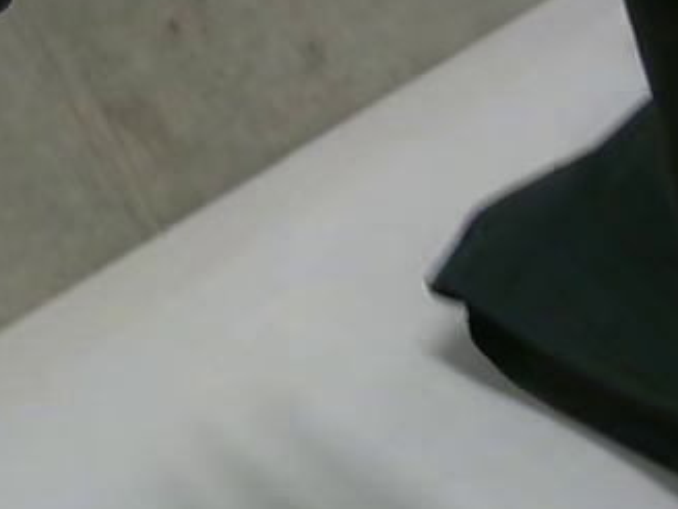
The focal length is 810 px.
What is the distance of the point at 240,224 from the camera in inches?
24.45

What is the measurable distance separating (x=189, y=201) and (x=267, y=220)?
14.1cm

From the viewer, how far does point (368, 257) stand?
455 mm

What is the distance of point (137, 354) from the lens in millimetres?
483

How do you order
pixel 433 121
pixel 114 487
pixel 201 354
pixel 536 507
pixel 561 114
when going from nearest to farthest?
1. pixel 536 507
2. pixel 114 487
3. pixel 201 354
4. pixel 561 114
5. pixel 433 121

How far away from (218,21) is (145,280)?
0.249 meters

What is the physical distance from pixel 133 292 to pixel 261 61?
0.258 meters

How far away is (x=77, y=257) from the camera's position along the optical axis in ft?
2.208

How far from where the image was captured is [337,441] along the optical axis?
1.050ft

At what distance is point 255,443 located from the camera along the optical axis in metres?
0.344

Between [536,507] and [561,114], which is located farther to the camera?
[561,114]

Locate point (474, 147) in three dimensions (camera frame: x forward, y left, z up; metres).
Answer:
(0.541, -0.089, 0.071)

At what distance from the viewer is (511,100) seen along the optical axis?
0.598 meters

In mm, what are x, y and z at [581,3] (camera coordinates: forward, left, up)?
(780, -233, 243)

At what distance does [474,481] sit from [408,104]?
501 millimetres

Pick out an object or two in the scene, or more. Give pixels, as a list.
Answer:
- garment (600, 317)

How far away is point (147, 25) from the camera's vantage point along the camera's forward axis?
26.43 inches

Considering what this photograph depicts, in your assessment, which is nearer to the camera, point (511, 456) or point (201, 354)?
point (511, 456)
